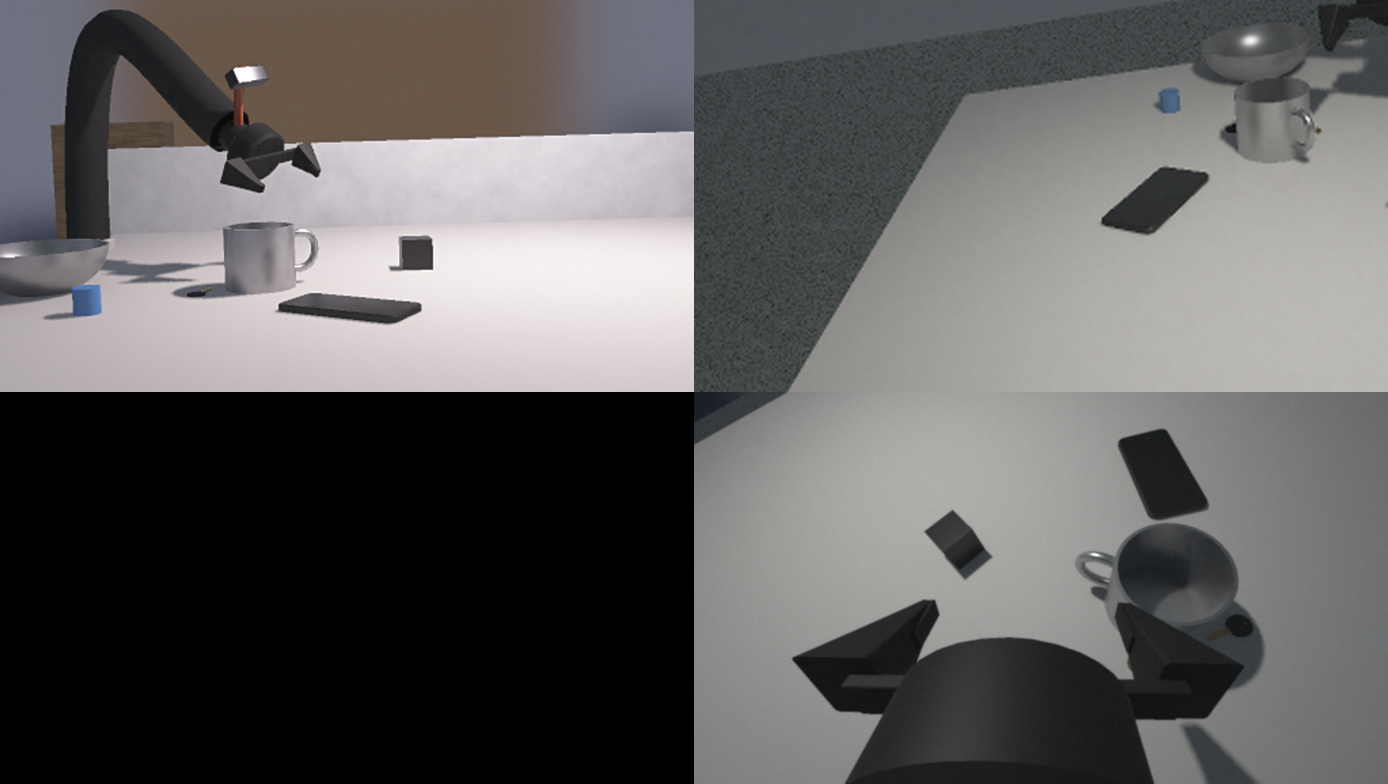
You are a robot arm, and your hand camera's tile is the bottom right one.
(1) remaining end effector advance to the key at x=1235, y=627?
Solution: 0.067 m.
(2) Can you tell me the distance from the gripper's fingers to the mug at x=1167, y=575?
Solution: 0.195 m.
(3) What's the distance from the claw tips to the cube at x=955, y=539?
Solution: 0.176 m.
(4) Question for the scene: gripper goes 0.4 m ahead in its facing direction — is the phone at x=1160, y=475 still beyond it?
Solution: No.
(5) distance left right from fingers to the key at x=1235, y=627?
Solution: Right by 0.196 m.
